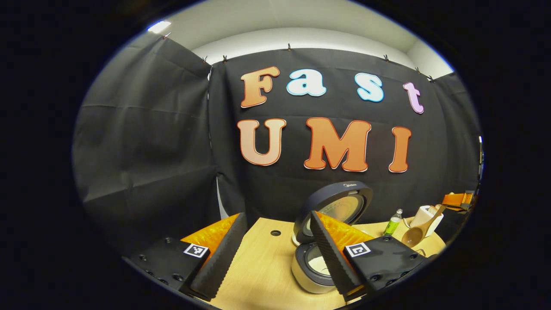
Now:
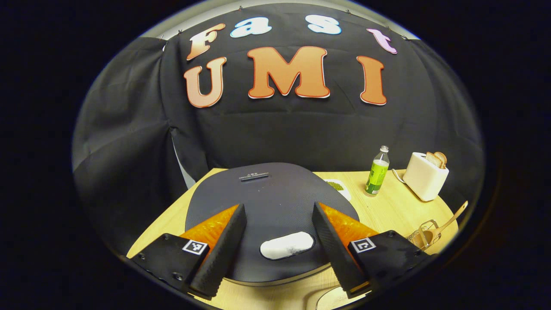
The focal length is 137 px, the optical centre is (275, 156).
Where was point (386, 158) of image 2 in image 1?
[400, 216]
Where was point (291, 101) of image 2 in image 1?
[337, 173]
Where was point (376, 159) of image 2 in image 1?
[392, 217]
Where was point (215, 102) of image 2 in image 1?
[271, 163]
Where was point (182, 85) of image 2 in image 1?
[233, 133]
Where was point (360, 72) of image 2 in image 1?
[393, 144]
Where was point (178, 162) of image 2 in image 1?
[220, 205]
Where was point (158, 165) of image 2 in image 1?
[201, 206]
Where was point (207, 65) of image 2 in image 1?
[265, 123]
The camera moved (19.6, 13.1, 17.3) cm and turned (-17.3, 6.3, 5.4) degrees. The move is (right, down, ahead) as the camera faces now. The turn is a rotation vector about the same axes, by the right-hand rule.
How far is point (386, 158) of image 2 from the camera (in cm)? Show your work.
Match in image 1: (400, 216)
Lens distortion: too large to triangulate
Estimated depth ≈ 34.9 cm
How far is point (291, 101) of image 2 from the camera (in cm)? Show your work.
Match in image 1: (337, 173)
Lens distortion: too large to triangulate
Estimated depth ≈ 55.5 cm
